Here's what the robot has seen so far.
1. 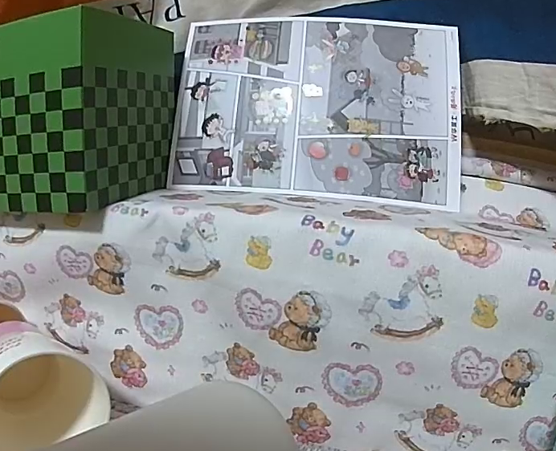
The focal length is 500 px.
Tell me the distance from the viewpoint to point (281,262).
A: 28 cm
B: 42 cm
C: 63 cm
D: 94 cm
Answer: A
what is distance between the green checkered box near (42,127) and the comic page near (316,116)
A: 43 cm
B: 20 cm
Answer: B
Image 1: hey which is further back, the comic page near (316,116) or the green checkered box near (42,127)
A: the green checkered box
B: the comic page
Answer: B
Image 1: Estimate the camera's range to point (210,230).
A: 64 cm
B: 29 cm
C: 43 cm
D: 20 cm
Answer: B
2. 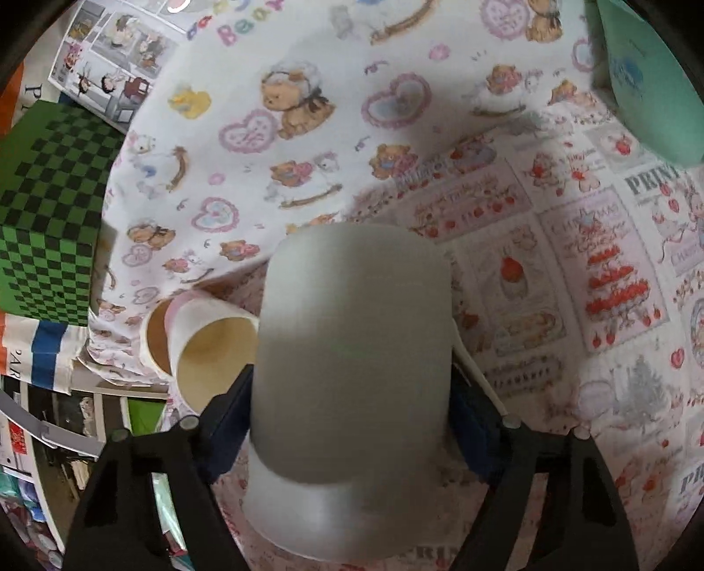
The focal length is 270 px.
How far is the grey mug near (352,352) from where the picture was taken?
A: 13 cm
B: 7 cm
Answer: B
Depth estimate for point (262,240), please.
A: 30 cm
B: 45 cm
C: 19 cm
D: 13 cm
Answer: C
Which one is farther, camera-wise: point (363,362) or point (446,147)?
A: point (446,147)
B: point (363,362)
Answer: A
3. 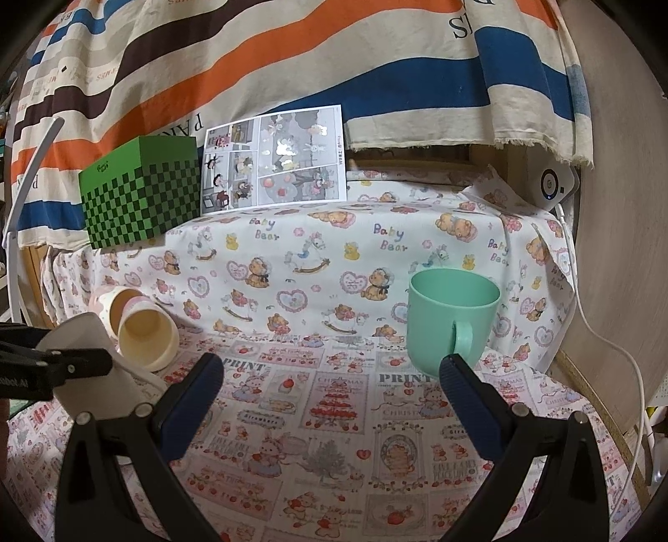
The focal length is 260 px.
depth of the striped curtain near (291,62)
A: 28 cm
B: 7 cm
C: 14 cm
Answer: A
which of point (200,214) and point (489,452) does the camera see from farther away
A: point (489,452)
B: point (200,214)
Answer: B
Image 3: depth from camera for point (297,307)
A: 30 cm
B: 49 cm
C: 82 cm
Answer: A
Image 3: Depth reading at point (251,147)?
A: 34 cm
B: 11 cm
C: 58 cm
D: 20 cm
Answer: A
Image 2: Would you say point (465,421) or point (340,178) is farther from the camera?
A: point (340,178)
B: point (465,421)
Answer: A
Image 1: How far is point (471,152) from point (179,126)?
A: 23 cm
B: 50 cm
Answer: A
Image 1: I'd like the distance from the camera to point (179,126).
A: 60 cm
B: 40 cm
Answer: B
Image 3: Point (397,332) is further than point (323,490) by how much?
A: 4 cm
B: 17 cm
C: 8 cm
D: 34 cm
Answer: B
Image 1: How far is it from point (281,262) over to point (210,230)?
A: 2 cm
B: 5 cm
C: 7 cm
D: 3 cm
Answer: B
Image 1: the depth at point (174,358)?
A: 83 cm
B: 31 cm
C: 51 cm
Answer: B
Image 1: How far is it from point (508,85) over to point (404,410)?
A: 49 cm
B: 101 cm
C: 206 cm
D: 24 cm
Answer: D
